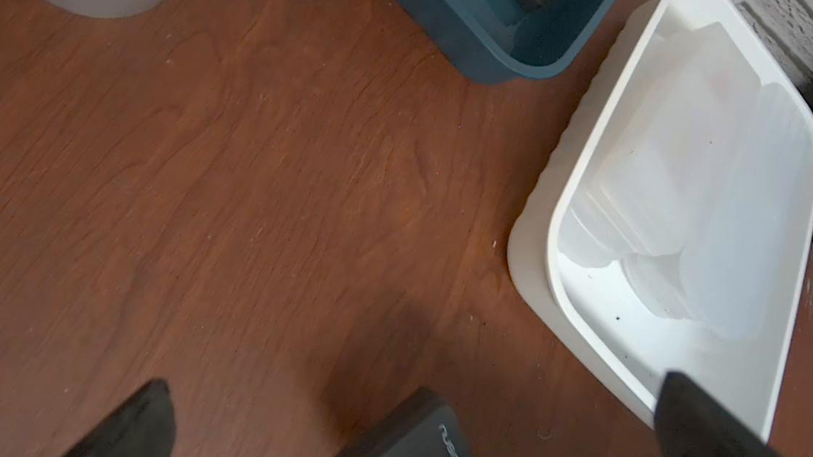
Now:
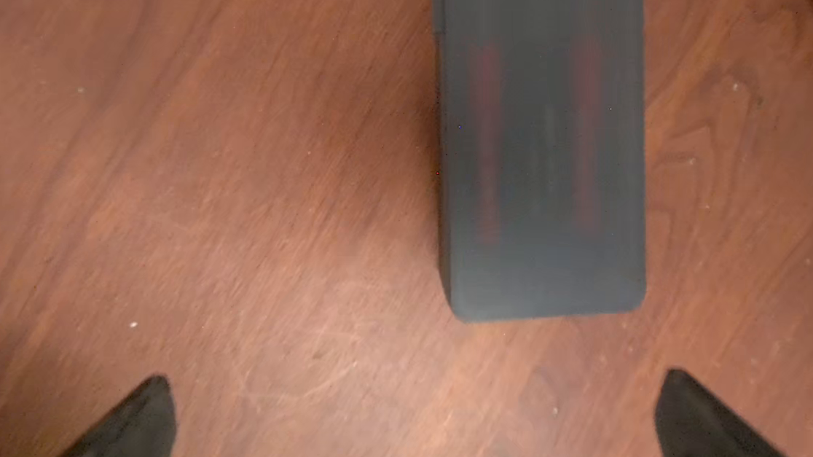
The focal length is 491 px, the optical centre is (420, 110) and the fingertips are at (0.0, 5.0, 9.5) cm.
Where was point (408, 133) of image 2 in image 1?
[292, 379]
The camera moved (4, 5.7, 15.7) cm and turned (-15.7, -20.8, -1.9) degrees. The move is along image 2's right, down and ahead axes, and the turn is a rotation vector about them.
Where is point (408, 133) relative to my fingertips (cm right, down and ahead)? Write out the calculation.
Same point in image 1: (292, 379)
Lens distortion: small, but non-square pixels can throw off triangulation
Estimated depth ≈ 18.8 cm
Right of the camera = (x − centre x) × depth / focal length = (408 − 420) × 18.8 / 491 = -0.5 cm
Down from the camera = (y − centre y) × depth / focal length = (133 − 110) × 18.8 / 491 = 0.9 cm
Offset = (right, down, depth) − fingertips = (-0.5, 0.9, 18.8) − (0.0, 5.0, 9.5) = (-0.5, -4.1, 9.3) cm
Would the fingertips close on that exact spot? no
